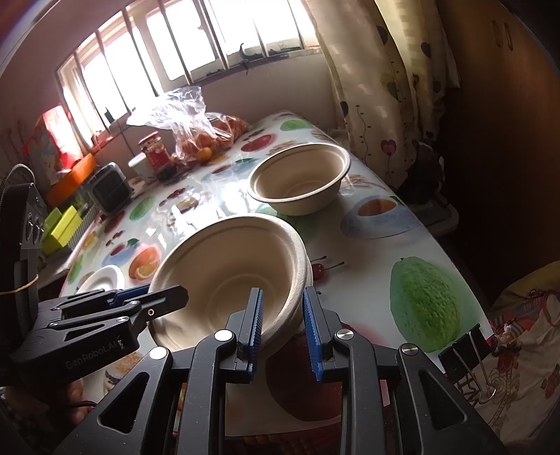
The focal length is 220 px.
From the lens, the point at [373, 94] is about 39 cm away.
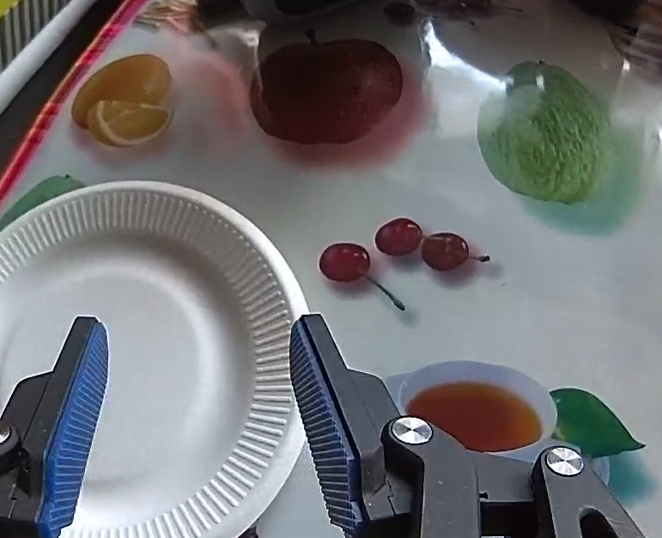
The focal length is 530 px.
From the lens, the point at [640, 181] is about 22 cm away.
